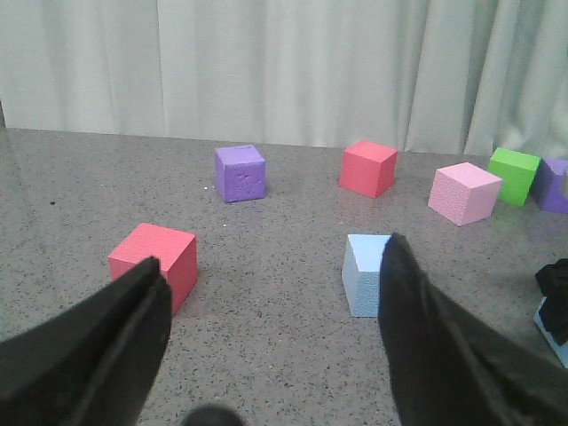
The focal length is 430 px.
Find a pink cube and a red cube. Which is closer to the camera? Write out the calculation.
Pink cube: pixel (174, 246), depth ≈ 42.0 cm
Red cube: pixel (369, 161), depth ≈ 62.7 cm
Compare the depths: 42.0 < 62.7
Answer: pink cube
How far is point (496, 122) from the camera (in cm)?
77.7
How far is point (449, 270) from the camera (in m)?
0.511
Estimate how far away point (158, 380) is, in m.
0.362
